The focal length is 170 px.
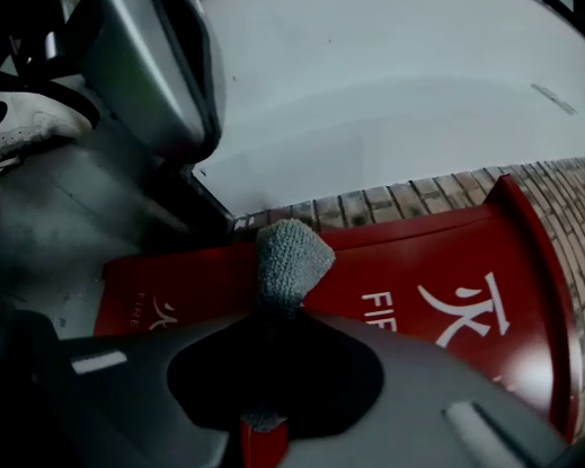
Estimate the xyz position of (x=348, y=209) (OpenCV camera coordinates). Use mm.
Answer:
(126, -55, 372)

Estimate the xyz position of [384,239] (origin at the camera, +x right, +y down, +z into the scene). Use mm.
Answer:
(69, 5, 120)

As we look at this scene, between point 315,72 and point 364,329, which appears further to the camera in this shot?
point 315,72

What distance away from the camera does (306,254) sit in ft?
0.339

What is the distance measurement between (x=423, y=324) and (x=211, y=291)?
16.3 cm

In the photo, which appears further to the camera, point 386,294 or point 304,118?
point 304,118

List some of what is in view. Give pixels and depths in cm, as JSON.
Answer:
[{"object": "grey cloth", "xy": [292, 258], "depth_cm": 9.9}, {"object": "red fire extinguisher box", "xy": [432, 279], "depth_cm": 9.6}]

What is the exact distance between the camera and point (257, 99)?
0.342 m

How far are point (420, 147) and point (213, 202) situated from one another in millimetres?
490

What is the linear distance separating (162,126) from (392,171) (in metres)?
0.413

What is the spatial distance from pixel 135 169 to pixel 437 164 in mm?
718

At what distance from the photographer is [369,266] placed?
115 millimetres

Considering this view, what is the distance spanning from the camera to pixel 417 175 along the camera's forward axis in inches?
13.47

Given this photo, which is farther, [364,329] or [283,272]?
[283,272]

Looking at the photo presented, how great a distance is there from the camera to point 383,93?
0.265 meters

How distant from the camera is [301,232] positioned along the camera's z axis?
0.342 ft

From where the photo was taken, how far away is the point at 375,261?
115mm

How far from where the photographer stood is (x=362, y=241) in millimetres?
125
